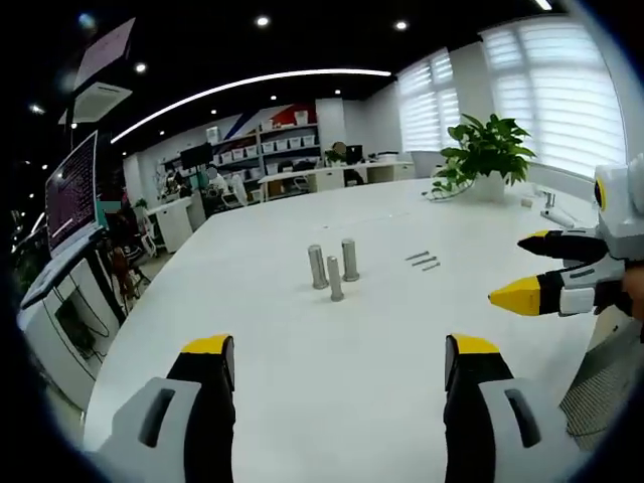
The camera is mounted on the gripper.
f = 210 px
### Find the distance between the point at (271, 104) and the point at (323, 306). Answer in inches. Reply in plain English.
From the point at (271, 104) to the point at (323, 306) it is 228.9 inches.

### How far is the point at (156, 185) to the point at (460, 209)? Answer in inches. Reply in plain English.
The distance from the point at (156, 185) to the point at (460, 209) is 229.5 inches.

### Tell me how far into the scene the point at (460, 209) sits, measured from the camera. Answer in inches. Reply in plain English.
As far as I can tell, the point at (460, 209) is 23.6 inches from the camera.

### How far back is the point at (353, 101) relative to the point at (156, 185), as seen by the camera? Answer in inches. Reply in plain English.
The point at (353, 101) is more remote from the camera than the point at (156, 185) by 44.9 inches.

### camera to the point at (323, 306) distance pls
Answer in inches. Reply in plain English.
Looking through the camera, the point at (323, 306) is about 10.9 inches away.

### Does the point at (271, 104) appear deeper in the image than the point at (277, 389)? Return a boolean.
True

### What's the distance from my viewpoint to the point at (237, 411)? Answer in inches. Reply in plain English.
The estimated depth of the point at (237, 411) from the camera is 5.3 inches.

